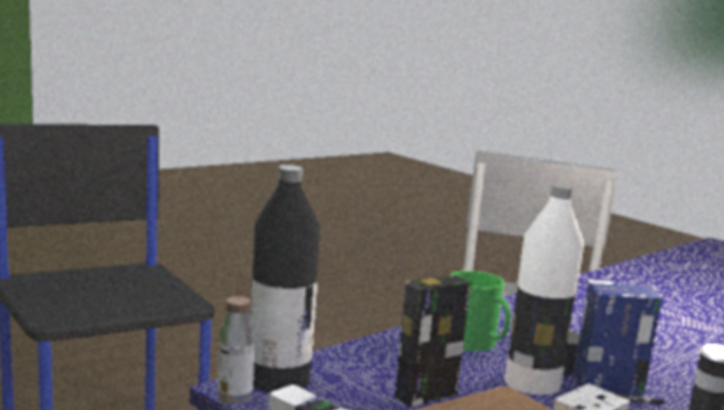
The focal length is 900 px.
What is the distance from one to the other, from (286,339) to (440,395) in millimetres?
235

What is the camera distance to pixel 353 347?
1.444 meters

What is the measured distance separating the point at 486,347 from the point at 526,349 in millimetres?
170

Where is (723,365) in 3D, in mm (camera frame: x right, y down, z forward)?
(484, 214, 1152)

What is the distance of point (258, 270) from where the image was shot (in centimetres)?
123.6

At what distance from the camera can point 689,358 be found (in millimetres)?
1505

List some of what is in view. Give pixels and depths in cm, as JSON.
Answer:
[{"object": "mug", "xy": [484, 311], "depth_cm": 145.1}, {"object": "box", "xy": [432, 339], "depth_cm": 123.8}]

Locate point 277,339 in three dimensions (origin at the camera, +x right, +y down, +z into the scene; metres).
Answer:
(-0.114, 0.184, 1.242)

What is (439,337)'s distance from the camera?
1.245m

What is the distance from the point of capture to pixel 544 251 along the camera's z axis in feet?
4.164

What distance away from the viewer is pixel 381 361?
54.97 inches

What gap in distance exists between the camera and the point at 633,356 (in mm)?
1320

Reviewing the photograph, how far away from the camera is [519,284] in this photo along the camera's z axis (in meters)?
1.314
